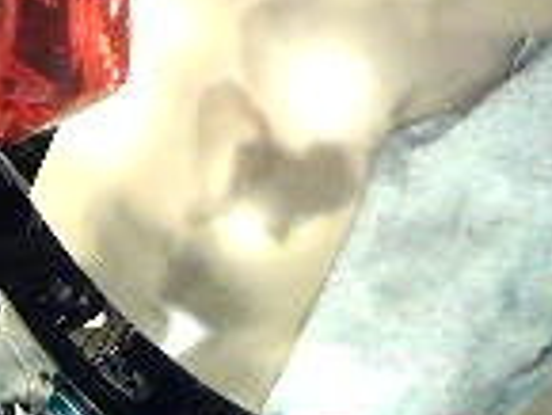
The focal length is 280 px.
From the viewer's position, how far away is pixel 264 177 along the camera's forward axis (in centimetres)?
26.2

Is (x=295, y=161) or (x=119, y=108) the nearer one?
(x=295, y=161)

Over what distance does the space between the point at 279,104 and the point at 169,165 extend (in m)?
0.125

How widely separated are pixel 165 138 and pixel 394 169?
210 millimetres

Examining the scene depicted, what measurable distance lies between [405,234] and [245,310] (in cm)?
14.9

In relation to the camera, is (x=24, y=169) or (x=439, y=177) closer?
(x=439, y=177)

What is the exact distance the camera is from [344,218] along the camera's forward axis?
254 millimetres

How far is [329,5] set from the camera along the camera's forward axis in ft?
0.734

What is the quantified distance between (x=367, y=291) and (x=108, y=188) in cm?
27.2

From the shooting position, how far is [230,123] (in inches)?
10.25

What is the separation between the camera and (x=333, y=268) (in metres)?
0.259

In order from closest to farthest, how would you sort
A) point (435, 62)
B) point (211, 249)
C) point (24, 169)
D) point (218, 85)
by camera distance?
point (435, 62) → point (218, 85) → point (211, 249) → point (24, 169)

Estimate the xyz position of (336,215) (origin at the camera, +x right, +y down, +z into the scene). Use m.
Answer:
(0.050, 0.008, 0.255)

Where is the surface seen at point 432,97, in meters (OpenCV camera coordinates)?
(0.135, -0.077, 0.225)

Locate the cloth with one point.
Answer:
(489, 245)

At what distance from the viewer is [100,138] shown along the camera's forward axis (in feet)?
0.967

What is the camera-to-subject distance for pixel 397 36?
220mm

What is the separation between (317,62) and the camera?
0.236 m
